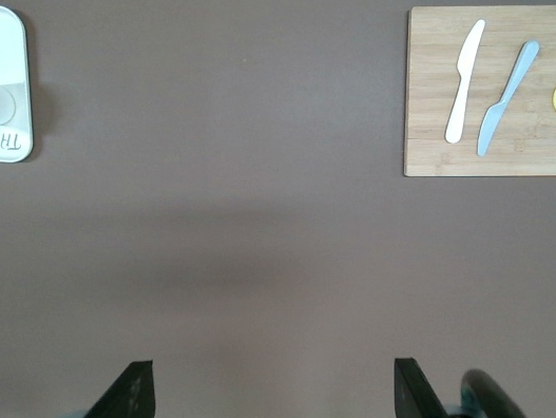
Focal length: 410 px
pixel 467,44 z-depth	56.9 cm
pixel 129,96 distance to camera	62.1 cm
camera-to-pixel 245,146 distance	62.1 cm
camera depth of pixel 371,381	66.6 cm
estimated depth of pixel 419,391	11.9 cm
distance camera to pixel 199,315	66.5 cm
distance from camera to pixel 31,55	62.0 cm
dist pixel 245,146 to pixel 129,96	18.6 cm
